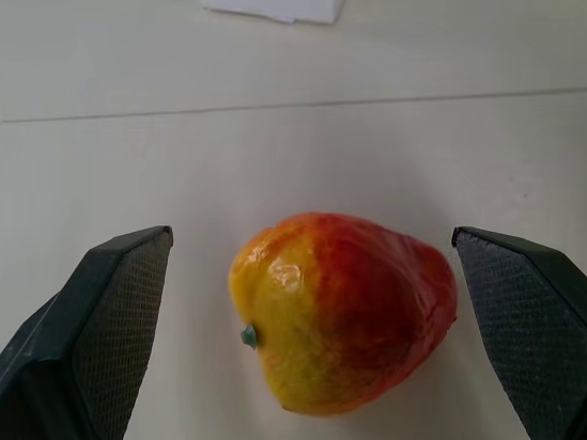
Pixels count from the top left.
Q: Who's closer to the camera, point 504,341 or point 263,348?
A: point 504,341
Q: Who's closer to the camera, point 68,409 or the red-and-yellow fruit at 345,312?
A: point 68,409
Q: Estimate depth: point 407,321. Answer in inches. Round it.
A: approximately 4 inches
Q: Depth reading at point 492,342, in inches? Round it.
A: approximately 3 inches
Q: How far is point 497,272 from me, looking through this camera, in inches? Round it.
A: approximately 3 inches
Q: What's the z-distance of point 145,275 from the camera, in inches? Round it.
A: approximately 3 inches
